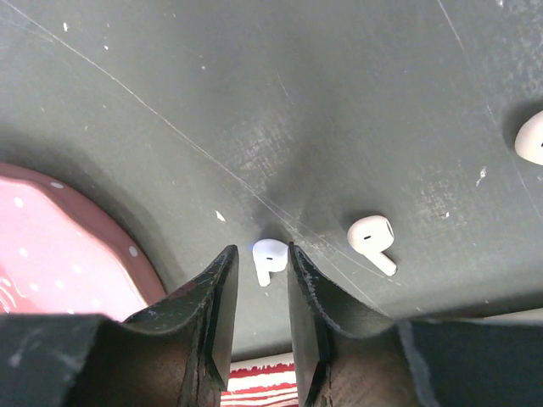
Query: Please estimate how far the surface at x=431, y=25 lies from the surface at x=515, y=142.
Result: 1.8 in
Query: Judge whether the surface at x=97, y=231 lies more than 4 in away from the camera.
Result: yes
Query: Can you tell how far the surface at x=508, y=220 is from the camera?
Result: 4.9 in
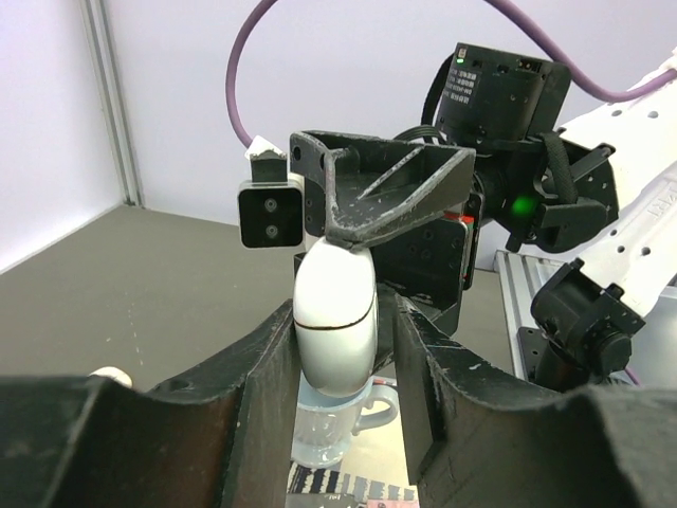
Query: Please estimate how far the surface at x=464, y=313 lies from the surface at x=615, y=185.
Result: 13.1 in
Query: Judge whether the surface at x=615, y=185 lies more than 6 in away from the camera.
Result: yes
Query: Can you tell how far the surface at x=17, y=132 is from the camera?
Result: 23.7 in
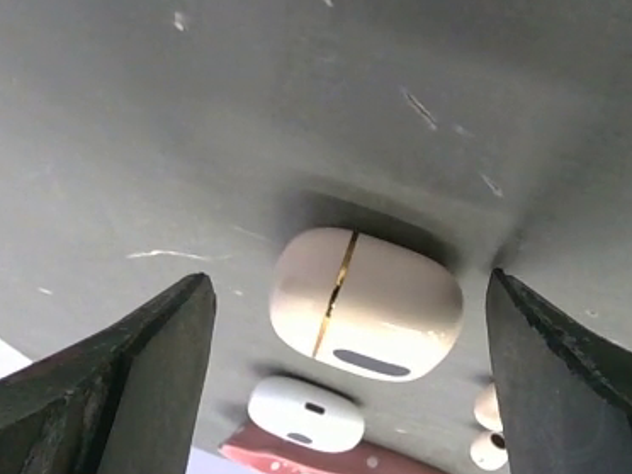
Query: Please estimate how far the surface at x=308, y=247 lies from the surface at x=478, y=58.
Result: 2.6 in
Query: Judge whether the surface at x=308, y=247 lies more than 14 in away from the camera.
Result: no
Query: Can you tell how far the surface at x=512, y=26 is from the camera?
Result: 3.3 in
